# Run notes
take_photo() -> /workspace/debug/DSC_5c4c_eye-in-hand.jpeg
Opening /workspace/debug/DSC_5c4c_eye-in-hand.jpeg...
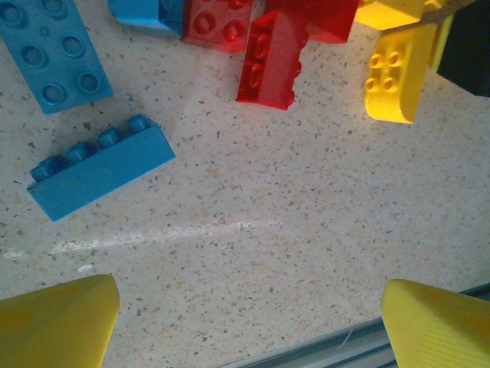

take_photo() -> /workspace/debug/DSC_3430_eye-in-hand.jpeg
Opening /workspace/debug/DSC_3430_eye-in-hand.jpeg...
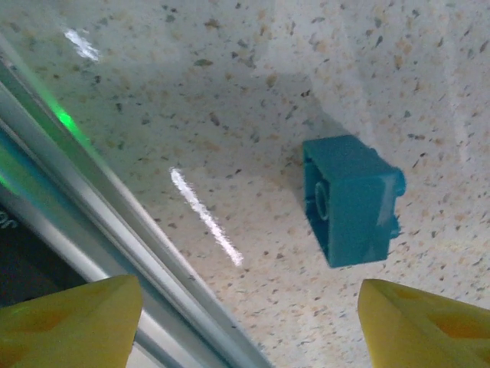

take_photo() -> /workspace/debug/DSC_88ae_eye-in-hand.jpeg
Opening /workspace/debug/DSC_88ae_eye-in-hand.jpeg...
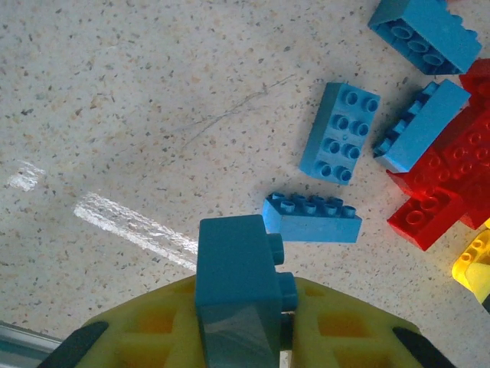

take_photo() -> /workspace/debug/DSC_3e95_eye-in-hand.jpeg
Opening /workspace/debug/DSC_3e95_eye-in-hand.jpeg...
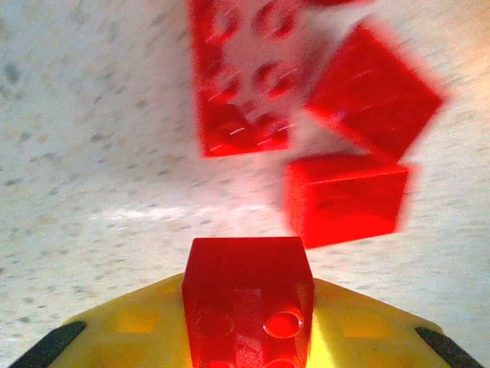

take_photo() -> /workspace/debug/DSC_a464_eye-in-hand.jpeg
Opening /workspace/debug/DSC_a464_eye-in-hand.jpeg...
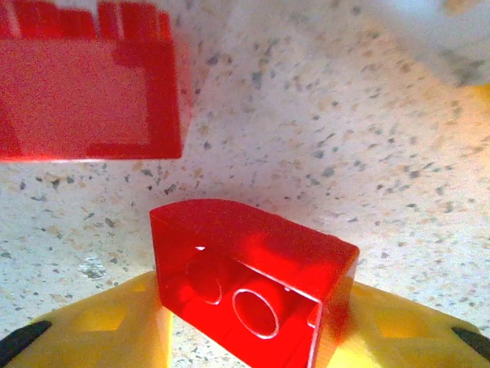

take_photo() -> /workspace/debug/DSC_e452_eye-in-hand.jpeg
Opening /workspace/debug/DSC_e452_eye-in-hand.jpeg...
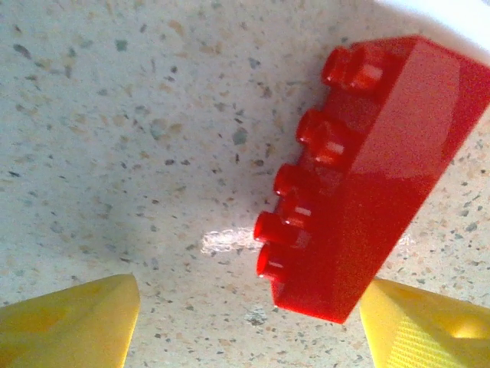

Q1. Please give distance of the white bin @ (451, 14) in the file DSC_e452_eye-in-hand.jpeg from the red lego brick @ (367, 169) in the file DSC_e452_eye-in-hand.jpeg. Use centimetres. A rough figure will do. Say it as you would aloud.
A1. five centimetres

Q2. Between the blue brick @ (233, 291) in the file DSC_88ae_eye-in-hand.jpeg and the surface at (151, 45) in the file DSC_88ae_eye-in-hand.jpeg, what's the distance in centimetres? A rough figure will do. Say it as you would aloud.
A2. fifteen centimetres

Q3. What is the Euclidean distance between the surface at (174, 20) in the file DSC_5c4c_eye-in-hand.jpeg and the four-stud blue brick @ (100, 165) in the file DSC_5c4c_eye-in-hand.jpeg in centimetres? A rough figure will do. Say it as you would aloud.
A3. eight centimetres

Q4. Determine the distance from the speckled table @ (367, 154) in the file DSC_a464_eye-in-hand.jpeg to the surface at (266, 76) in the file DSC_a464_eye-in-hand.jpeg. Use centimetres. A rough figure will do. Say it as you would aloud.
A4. four centimetres

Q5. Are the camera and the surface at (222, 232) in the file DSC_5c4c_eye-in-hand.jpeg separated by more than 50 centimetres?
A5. no

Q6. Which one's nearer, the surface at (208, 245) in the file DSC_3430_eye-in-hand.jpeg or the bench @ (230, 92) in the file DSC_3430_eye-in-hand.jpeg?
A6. the bench @ (230, 92) in the file DSC_3430_eye-in-hand.jpeg

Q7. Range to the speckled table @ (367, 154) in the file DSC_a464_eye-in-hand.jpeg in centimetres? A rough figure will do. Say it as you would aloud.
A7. nine centimetres

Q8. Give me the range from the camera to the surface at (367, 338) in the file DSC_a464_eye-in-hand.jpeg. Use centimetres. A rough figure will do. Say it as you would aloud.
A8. six centimetres

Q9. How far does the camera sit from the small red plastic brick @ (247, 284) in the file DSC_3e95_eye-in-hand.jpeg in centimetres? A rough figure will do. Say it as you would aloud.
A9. eight centimetres

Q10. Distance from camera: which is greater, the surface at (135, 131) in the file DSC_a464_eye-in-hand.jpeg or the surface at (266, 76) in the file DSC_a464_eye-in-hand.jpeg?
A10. the surface at (266, 76) in the file DSC_a464_eye-in-hand.jpeg

